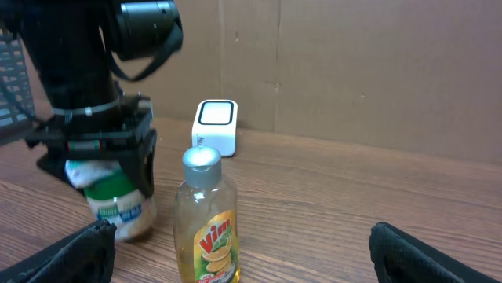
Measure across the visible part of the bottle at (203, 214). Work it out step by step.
Physical size ≈ 5.4 cm
Edge pixels: (174, 215), (235, 213)
Size in the image = √((235 − 174)² + (215 − 213)²) = 61 px
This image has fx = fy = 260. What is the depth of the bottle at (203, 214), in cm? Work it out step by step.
Depth = focal length × physical size ÷ size in the image = 260 × 5.4 ÷ 61 = 23.0 cm
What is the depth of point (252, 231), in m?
0.347
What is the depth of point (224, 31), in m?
0.601
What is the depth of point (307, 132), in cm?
63.1
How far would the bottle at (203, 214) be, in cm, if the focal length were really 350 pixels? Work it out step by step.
Depth = focal length × physical size ÷ size in the image = 350 × 5.4 ÷ 61 = 31.0 cm
